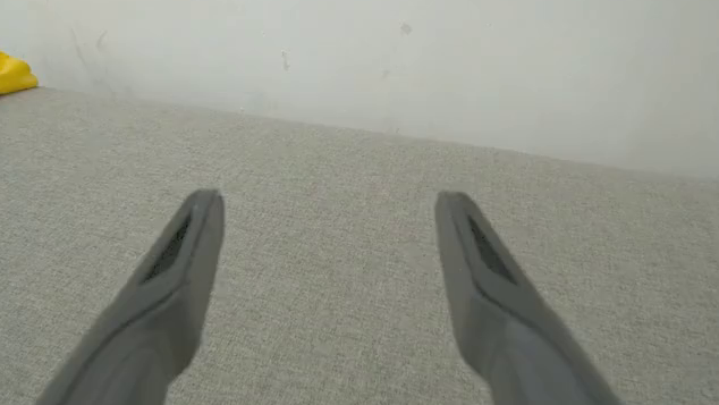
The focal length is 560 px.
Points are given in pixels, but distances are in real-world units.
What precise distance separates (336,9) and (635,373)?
0.388 metres

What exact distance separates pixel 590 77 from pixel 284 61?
0.290 m

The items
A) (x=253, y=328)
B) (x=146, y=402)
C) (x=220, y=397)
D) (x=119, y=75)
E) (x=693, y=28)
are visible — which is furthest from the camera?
(x=119, y=75)

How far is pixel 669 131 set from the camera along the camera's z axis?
49.6cm

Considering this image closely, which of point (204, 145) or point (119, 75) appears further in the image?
point (119, 75)

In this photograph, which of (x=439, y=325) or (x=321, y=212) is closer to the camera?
(x=439, y=325)

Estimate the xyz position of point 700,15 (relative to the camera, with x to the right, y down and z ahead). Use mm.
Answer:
(265, -145, 432)

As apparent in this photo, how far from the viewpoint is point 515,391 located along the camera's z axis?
0.077 meters

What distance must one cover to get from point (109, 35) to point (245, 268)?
1.454 feet

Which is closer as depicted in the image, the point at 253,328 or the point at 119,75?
the point at 253,328

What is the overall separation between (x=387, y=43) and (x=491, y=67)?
0.322 feet

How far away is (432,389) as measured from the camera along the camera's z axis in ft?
0.795

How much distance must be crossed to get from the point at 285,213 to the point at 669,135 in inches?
14.21

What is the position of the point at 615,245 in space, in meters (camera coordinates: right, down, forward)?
(0.141, 0.023, 0.324)

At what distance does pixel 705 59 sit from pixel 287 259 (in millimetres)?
380

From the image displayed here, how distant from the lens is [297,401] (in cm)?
23.5

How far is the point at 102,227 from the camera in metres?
0.316

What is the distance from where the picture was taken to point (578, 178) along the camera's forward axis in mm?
387

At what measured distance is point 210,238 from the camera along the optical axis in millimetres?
100

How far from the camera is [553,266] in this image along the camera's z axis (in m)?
0.306

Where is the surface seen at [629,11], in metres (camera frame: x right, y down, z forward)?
(0.216, -0.152, 0.444)

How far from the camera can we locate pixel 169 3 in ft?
1.828

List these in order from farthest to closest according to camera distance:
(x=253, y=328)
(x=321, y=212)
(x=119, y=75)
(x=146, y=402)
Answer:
(x=119, y=75), (x=321, y=212), (x=253, y=328), (x=146, y=402)
